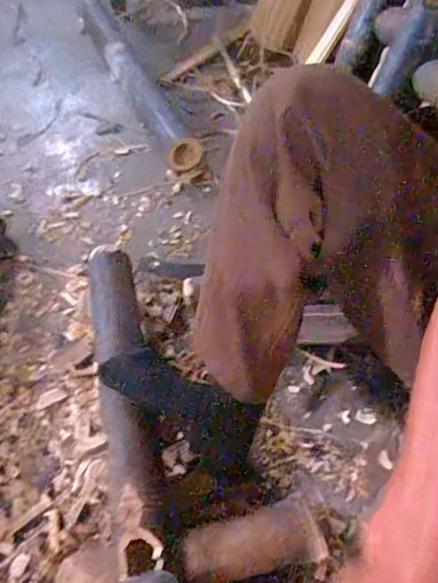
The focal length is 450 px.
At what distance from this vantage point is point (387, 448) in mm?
613

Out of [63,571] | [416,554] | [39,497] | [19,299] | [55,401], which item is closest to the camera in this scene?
[416,554]

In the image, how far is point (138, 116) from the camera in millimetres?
1054

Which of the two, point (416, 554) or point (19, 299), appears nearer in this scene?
point (416, 554)

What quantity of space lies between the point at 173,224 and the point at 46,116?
1.587 feet

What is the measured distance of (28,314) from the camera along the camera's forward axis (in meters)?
0.769

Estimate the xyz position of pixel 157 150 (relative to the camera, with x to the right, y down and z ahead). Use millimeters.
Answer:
(-135, -310, 992)

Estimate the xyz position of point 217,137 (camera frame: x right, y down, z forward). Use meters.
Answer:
(-0.004, -0.340, 1.001)

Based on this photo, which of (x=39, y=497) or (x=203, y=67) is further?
(x=203, y=67)

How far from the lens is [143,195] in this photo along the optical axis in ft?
3.063

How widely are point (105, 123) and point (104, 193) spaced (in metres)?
0.228

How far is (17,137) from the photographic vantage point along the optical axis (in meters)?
1.038

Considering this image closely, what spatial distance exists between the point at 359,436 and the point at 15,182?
0.827 metres

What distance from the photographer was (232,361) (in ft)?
2.293

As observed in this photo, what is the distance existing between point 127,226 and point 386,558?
738mm

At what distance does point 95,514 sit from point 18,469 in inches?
5.30

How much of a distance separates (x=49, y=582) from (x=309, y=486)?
338 mm

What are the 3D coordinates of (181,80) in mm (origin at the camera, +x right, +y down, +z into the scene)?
(-92, -513, 1102)

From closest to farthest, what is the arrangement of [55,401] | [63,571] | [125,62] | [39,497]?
[63,571] → [39,497] → [55,401] → [125,62]

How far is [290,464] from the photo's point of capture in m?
0.612

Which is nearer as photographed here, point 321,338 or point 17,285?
point 321,338

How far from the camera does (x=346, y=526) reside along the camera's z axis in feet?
1.849

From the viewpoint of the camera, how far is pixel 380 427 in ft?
2.065
